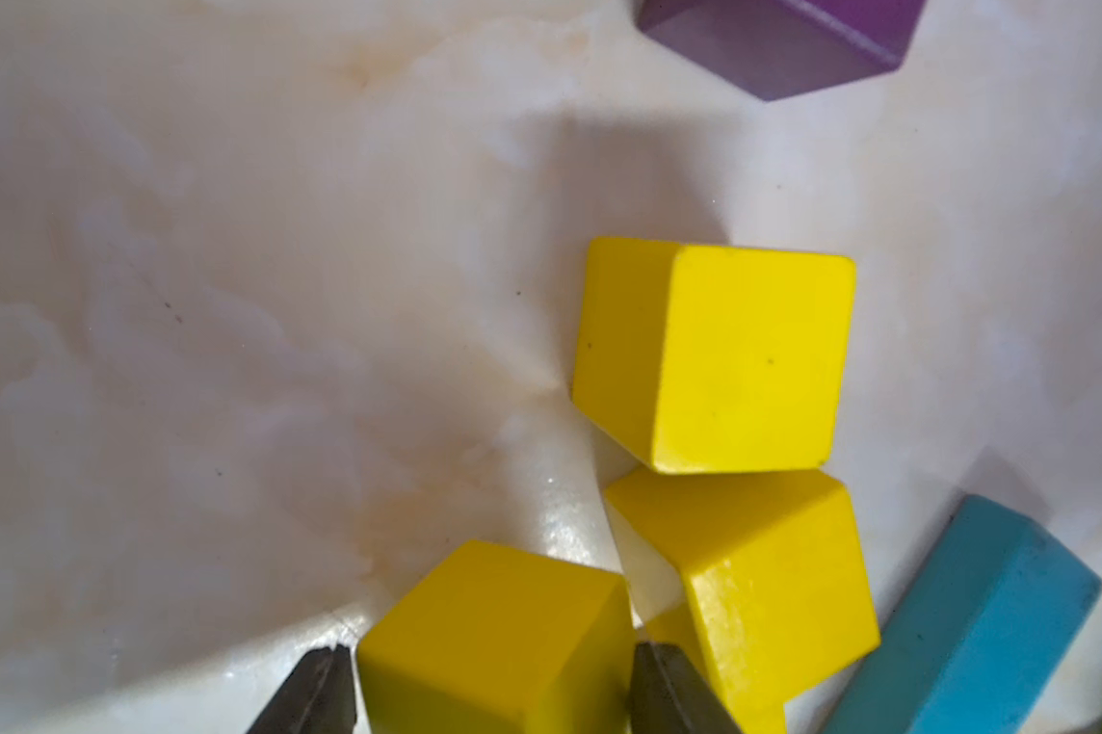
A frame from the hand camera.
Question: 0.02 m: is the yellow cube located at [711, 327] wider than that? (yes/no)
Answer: Yes.

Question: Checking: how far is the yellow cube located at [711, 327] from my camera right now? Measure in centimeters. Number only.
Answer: 8.9

